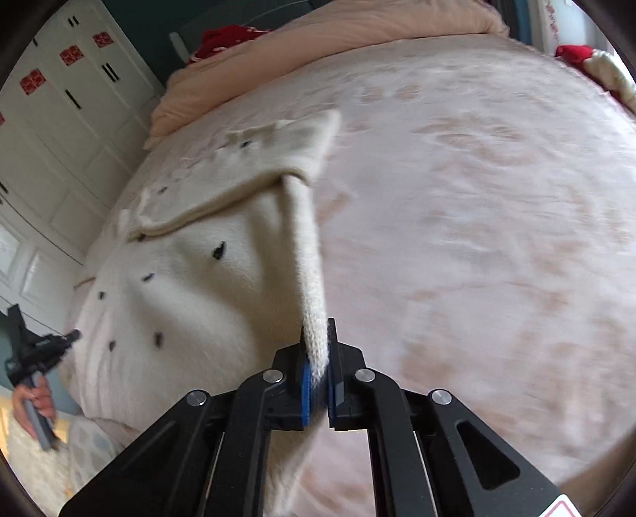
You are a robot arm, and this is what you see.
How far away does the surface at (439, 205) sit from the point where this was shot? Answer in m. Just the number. 0.199
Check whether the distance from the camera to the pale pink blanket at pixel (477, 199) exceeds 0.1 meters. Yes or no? Yes
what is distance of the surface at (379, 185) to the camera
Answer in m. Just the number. 0.234
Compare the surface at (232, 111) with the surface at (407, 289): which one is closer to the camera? surface at (407, 289)
